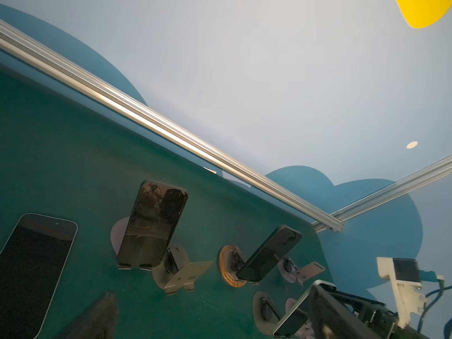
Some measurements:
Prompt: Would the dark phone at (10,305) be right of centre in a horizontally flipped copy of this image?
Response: yes

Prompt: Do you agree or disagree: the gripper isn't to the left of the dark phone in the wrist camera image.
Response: agree

